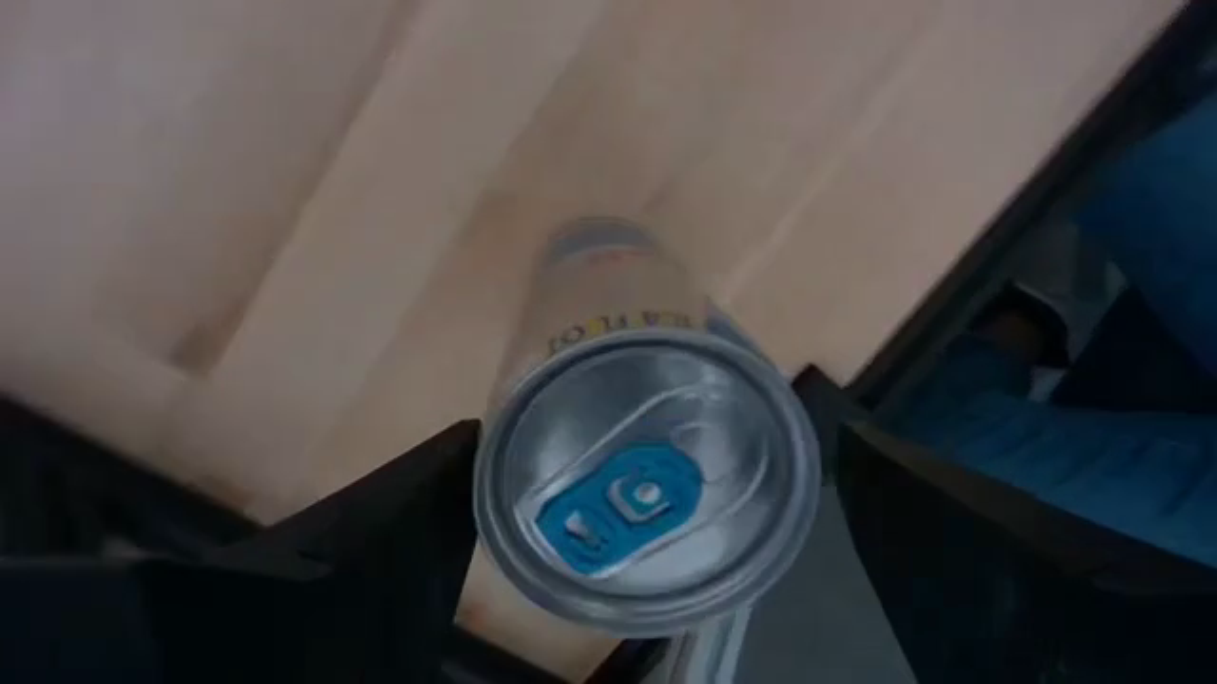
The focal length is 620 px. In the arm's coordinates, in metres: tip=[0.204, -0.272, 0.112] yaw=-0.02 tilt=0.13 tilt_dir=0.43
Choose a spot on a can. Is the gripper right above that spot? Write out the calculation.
Can: pixel (649, 466)
Going straight down, the gripper lands at: (669, 454)
Gap right in the image ≈ -0.006 m
Gap up in the image ≈ 0.005 m
Image right, in the arm's axes = (cos(yaw), sin(yaw)) = (cos(-0.02), sin(-0.02)) = (1.000, -0.020)
Image up, in the arm's axes = (-sin(yaw), cos(yaw)) = (0.020, 1.000)
Move = gap right · image right + gap up · image up = -0.006 · (1.000, -0.020) + 0.005 · (0.020, 1.000) = (-0.006, 0.005) m
New position = tip + move = (0.204, -0.272) + (-0.006, 0.005) = (0.198, -0.267) m
Distance to move = √((-0.006)² + 0.005²) = 0.008 m
Lined up (within 0.02 m)? 0.008 < 0.02, so yes
